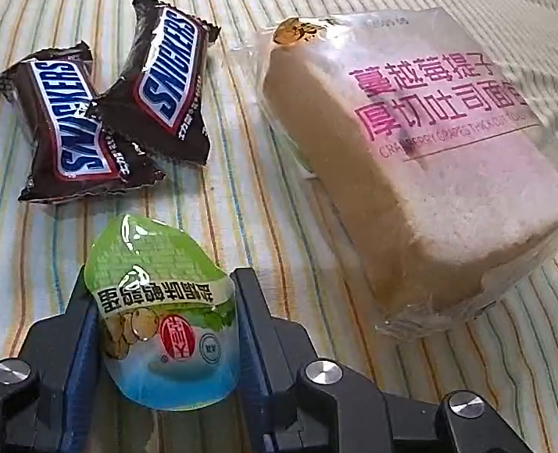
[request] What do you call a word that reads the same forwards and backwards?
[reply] It is called a palindrome.
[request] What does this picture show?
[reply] It shows several packaged snacks on a striped cloth, with a dark robotic gripper reaching in from the bottom edge.
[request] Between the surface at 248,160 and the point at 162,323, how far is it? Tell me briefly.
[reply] roughly 0.078 metres
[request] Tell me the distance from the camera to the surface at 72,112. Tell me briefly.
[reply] Close to 0.131 metres.
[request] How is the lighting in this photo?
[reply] The scene is brightly and fairly evenly lit.
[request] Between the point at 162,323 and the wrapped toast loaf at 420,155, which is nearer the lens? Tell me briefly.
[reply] The closer one is the point at 162,323.
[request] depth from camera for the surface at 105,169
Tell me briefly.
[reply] Estimated at 0.129 metres.
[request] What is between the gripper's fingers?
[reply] A small green and blue snack packet
